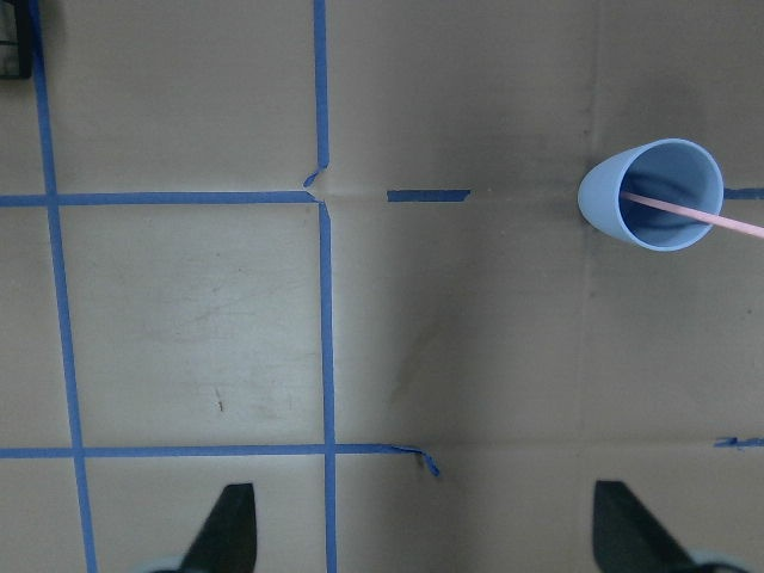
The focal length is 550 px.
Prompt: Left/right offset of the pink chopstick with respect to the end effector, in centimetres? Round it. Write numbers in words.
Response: Right by twenty-three centimetres.

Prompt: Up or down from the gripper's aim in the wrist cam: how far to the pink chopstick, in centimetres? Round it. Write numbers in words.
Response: Up by eight centimetres.

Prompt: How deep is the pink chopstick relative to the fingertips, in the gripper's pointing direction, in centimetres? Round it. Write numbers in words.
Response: Twenty-three centimetres.

